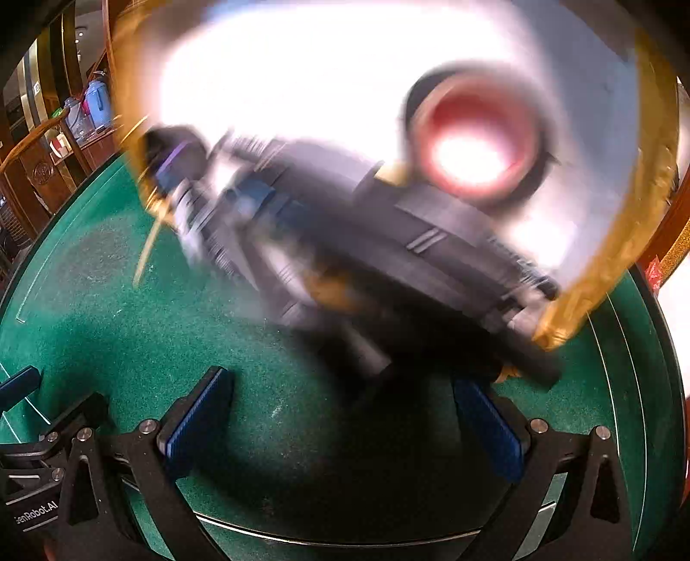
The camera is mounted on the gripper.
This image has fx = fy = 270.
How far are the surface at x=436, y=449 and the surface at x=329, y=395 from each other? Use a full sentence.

Measured point to point, the surface at x=436, y=449 and the surface at x=329, y=395 are 54 mm apart.

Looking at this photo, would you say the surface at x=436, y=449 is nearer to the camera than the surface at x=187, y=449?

No.

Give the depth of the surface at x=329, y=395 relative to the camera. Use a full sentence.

The depth of the surface at x=329, y=395 is 111 mm.

